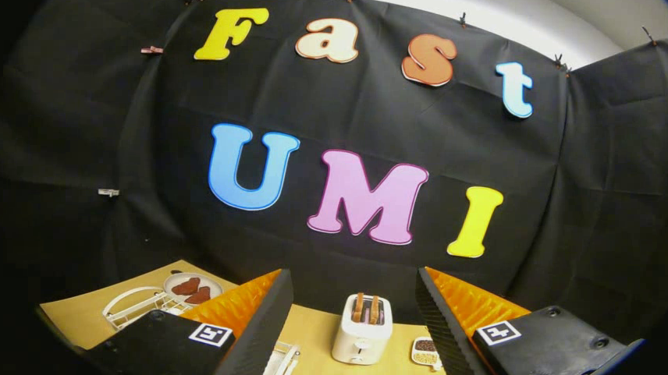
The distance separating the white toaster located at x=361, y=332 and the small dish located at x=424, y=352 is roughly 261 mm.
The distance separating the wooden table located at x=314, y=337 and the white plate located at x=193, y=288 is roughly 419 mm.
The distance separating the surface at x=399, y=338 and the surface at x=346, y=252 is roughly 379 mm.
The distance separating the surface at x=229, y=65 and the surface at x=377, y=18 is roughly 624 mm.
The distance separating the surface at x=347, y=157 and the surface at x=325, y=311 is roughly 649 mm.
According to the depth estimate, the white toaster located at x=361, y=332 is 482 mm from the camera.
